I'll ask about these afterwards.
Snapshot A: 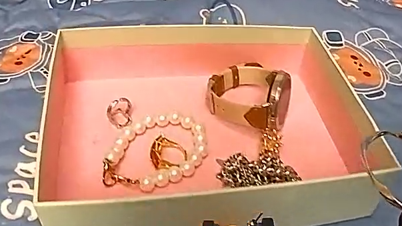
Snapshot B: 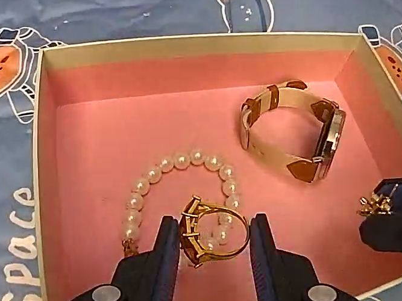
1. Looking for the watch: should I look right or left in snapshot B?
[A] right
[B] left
A
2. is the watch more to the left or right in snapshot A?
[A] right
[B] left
A
